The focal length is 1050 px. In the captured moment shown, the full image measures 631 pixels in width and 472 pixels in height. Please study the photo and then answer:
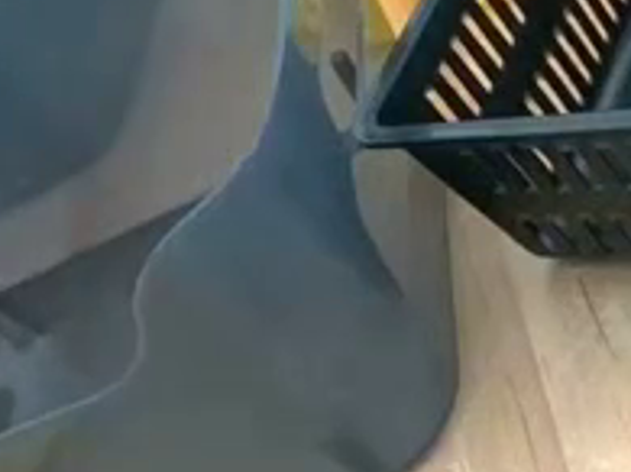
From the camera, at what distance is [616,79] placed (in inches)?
10.40

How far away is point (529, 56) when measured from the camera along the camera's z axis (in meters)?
0.24

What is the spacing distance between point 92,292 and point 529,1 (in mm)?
174

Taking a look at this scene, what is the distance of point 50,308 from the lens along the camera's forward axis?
1.160 ft

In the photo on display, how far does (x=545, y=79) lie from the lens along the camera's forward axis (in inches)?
9.67

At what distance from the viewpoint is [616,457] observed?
195mm

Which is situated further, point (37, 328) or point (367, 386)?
point (37, 328)

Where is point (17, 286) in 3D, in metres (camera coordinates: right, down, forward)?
(-0.103, 0.019, 0.376)

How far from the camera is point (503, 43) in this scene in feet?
0.77

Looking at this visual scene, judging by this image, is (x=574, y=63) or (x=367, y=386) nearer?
(x=367, y=386)

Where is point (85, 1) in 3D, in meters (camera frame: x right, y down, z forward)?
(-0.066, -0.067, 0.322)

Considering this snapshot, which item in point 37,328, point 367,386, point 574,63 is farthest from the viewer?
point 37,328

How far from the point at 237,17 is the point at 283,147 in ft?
0.44

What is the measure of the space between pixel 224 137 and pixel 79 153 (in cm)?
5.3

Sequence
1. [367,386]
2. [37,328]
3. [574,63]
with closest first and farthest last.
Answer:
[367,386], [574,63], [37,328]

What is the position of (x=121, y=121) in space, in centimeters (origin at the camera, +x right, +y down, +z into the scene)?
(-6.1, -3.5, 34.6)

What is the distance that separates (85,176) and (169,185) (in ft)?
0.10

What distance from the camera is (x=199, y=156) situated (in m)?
0.34

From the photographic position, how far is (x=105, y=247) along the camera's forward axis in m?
0.36

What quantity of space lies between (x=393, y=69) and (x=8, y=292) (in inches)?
8.30

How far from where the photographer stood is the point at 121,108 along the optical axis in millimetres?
343

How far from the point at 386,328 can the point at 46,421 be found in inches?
2.67
